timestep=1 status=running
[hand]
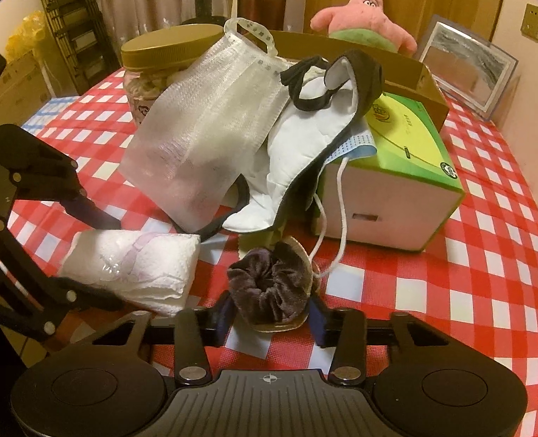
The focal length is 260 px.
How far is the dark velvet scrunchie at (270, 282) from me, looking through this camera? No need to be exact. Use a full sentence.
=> Measured from the camera, the dark velvet scrunchie at (270, 282) is 153 mm away.
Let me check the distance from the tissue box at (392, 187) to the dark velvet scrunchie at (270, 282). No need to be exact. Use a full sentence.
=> The Euclidean distance from the tissue box at (392, 187) to the dark velvet scrunchie at (270, 282) measures 95 mm.
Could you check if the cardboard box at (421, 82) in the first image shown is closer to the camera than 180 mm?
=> No
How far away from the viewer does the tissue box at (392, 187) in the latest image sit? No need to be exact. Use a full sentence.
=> Relative to the camera, the tissue box at (392, 187) in the latest image sits at a depth of 148 mm.
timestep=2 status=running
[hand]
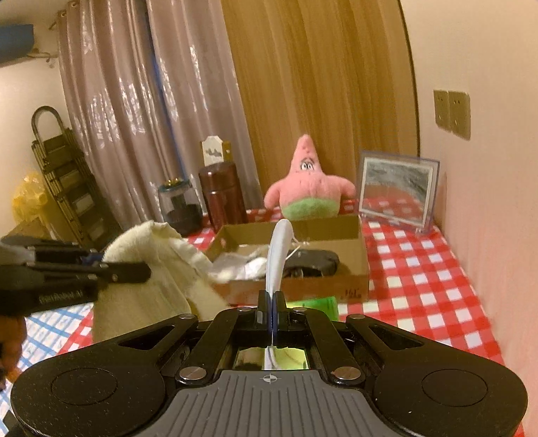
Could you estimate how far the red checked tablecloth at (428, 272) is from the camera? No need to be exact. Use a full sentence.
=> In camera coordinates, the red checked tablecloth at (428, 272) has a depth of 443 mm.
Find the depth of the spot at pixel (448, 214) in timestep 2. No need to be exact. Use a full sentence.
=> The spot at pixel (448, 214) in timestep 2 has a depth from the camera of 512 mm.
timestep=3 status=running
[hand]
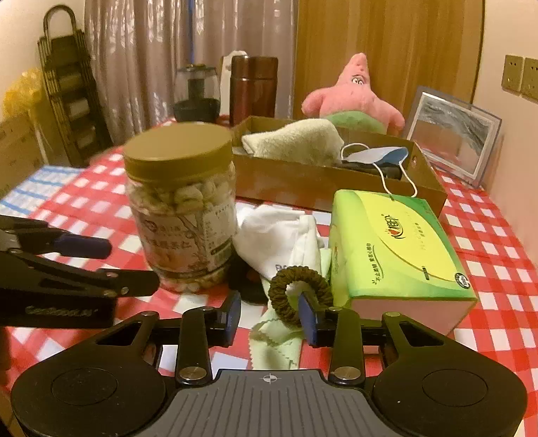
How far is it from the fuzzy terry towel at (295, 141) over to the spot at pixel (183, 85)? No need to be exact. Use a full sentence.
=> The fuzzy terry towel at (295, 141) and the spot at pixel (183, 85) are 412 mm apart.
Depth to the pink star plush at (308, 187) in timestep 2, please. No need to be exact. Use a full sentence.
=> The photo places the pink star plush at (308, 187) in timestep 2 at a depth of 646 mm.
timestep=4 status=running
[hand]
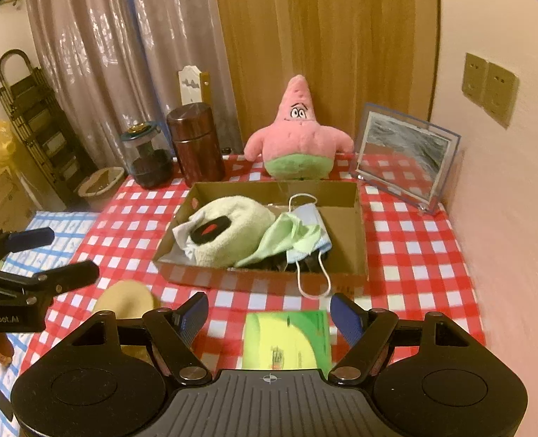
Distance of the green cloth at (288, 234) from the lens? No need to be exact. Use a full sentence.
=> The green cloth at (288, 234) is at a depth of 396 mm.
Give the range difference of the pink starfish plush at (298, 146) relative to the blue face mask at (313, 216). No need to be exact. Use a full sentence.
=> The difference in camera distance, the pink starfish plush at (298, 146) minus the blue face mask at (313, 216), is 70 mm.
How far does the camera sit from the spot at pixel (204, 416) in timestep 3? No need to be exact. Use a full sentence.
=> Relative to the camera, the spot at pixel (204, 416) in timestep 3 sits at a depth of 43 mm.
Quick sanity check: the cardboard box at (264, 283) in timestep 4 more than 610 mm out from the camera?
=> No
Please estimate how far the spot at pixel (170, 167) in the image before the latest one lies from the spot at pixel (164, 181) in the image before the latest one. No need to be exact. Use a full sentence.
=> The real-world distance between the spot at pixel (170, 167) in the image before the latest one and the spot at pixel (164, 181) in the image before the latest one is approximately 12 mm.
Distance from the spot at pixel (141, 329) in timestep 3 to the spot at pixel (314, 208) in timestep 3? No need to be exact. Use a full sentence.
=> The spot at pixel (141, 329) in timestep 3 lies at a distance from the spot at pixel (314, 208) in timestep 3 of about 299 mm.
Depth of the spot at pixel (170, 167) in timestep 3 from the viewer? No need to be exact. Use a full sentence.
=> The spot at pixel (170, 167) in timestep 3 appears at a camera distance of 169 mm.
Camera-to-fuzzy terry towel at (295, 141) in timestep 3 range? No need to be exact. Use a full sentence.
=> The estimated depth of the fuzzy terry towel at (295, 141) in timestep 3 from the camera is 341 mm.
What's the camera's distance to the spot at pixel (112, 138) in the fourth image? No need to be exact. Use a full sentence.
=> The camera is separated from the spot at pixel (112, 138) in the fourth image by 1705 mm.
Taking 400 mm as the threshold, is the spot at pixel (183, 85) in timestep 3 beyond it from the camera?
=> Yes
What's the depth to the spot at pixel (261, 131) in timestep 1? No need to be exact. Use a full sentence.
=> Seen from the camera, the spot at pixel (261, 131) in timestep 1 lies at a depth of 174 mm.
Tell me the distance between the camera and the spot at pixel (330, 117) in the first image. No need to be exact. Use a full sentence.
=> The spot at pixel (330, 117) in the first image is at a depth of 153 mm.
